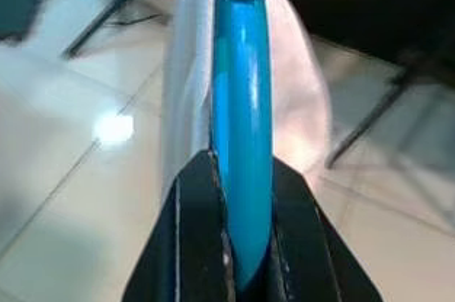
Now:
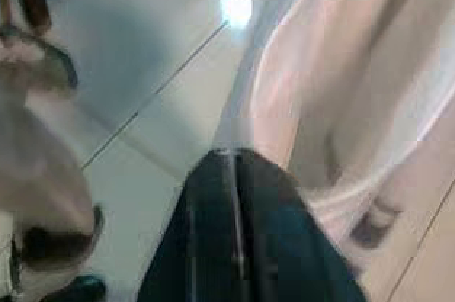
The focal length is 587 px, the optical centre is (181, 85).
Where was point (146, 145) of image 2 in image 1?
[11, 294]
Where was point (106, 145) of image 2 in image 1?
out of view
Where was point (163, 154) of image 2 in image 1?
[30, 301]
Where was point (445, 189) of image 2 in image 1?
hidden
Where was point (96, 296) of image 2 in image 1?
out of view
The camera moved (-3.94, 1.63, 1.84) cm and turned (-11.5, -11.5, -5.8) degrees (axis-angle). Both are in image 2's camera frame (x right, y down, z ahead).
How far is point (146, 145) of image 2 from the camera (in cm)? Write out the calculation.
Match in image 1: (11, 294)
Lens distortion: small
With the camera's turn undone = (11, 294) rotated by (11.5, 11.5, 5.8) degrees = (125, 152)
Parallax in x = 125 - 146 = -21 px
Pixels from centre = 125 - 181 = -56 px
Depth = (focal length * move right - pixels from centre * move ahead) / parallax = (587 * (-3.94) - (-56) * 1.84) / (-21) = (-2312.78 - (-103.04)) / (-21) = -2209.74 / (-21) = 105.2 cm
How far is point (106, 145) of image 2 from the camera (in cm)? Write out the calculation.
Match in image 1: out of view, so can't triangulate
Depth ~ 107.2 cm
